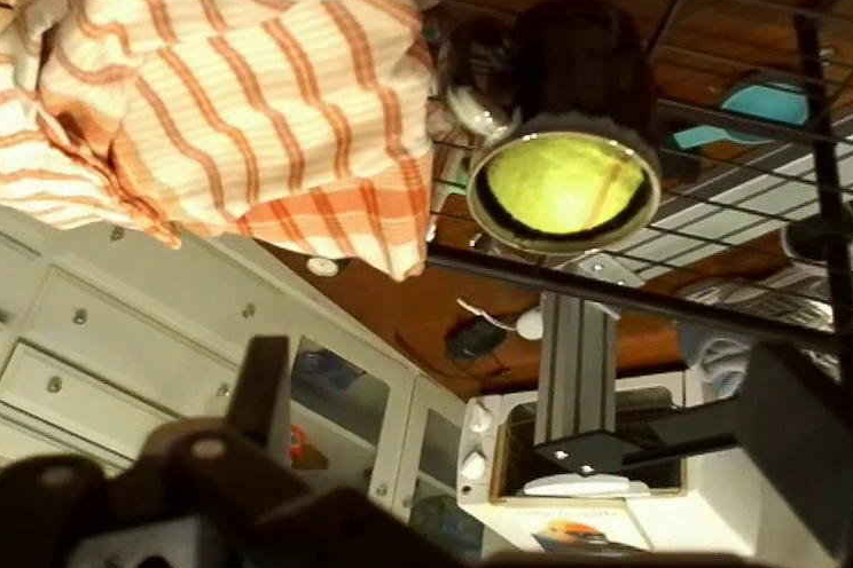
- real length of the mug at column 547, row 86: 0.10 meters.
- the tennis ball depth from viewpoint: 0.32 meters.
- true width of the tennis ball: 0.06 meters.
- camera-nearest of the mug at column 547, row 86 and the tan cloth: The mug.
- the mug at column 547, row 86 grip opening: 0.07 meters.
